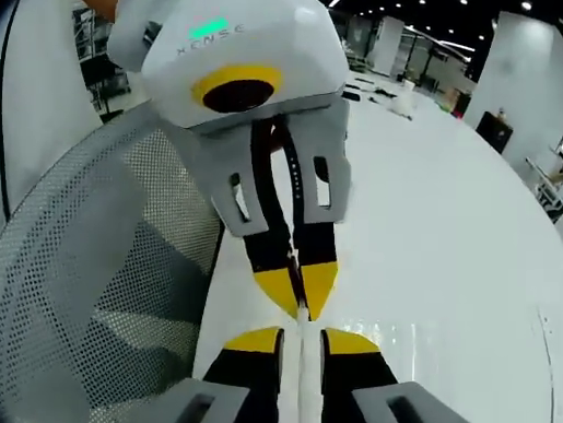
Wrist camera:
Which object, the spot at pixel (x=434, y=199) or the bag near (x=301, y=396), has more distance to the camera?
Farther: the spot at pixel (x=434, y=199)
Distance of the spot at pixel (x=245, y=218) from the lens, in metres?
Roughly 0.131 metres.
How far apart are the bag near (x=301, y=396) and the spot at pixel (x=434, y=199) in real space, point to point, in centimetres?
I'd say 40.0 centimetres.
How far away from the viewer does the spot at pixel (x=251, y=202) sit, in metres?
Its depth is about 0.123 metres.
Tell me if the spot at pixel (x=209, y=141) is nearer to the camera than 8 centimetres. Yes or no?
no
